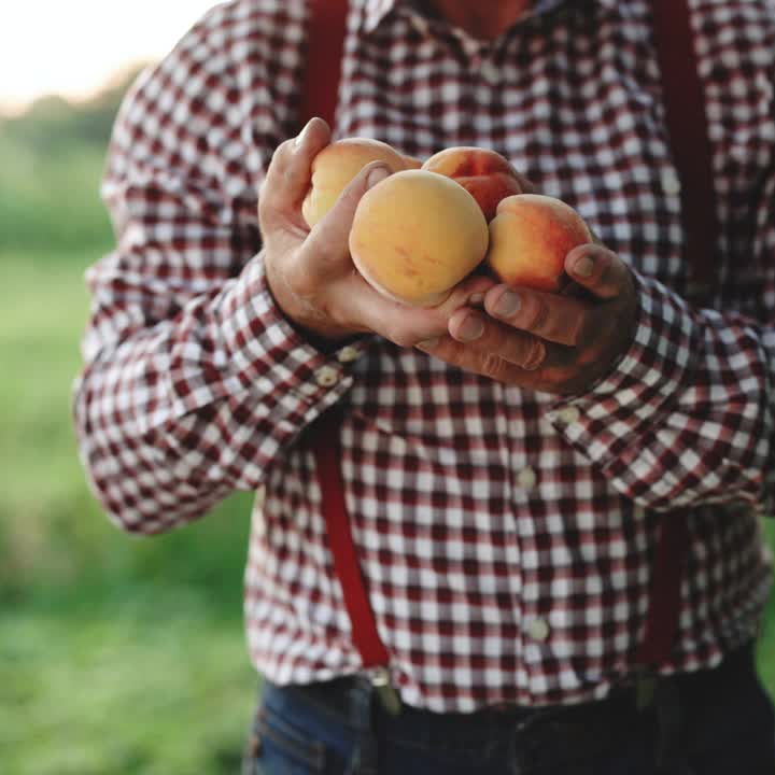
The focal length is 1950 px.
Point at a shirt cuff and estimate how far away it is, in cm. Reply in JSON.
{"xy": [281, 353], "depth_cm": 117.8}
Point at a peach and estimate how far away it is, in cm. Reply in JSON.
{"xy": [418, 236], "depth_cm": 103.6}
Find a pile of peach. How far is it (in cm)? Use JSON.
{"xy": [444, 221], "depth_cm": 106.2}
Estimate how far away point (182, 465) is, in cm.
125.9
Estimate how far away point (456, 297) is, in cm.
108.4
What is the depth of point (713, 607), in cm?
132.2
